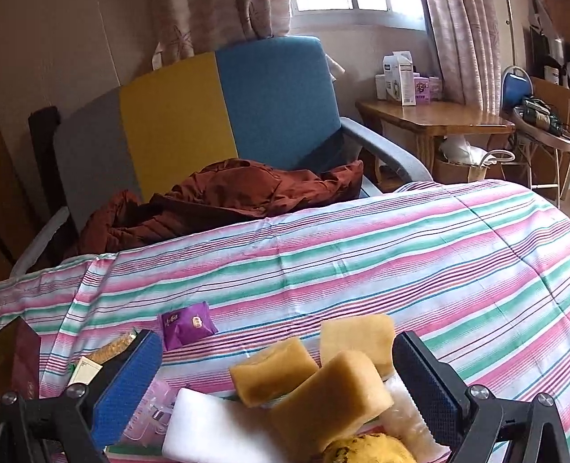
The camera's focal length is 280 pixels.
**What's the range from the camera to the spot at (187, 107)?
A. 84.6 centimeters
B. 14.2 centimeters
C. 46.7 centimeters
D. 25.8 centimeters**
A

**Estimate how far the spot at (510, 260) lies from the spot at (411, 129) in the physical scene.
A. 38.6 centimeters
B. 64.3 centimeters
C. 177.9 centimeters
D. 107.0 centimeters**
B

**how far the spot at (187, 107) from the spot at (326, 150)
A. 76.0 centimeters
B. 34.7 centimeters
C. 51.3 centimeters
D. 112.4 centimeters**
C

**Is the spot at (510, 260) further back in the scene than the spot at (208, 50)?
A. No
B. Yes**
A

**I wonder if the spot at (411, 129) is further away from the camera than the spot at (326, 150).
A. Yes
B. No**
B

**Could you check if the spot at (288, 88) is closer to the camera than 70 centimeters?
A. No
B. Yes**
A

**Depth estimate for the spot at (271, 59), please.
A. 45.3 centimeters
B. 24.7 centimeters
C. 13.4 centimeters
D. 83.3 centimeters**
D

